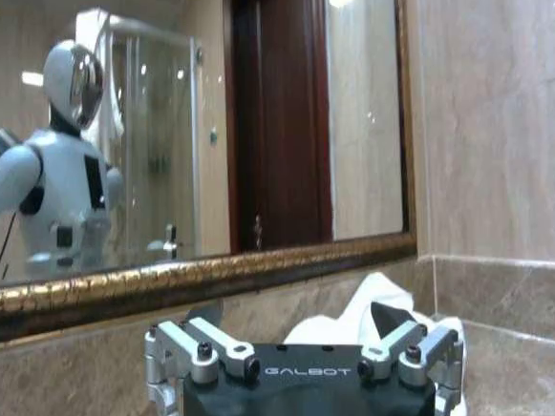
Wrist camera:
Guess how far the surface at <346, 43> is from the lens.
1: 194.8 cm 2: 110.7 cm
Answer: 2
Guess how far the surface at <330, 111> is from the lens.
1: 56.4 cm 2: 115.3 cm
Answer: 2
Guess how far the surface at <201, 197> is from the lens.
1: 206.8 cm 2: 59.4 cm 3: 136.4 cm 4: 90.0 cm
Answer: 1
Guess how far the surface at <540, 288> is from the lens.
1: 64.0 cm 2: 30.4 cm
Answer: 1
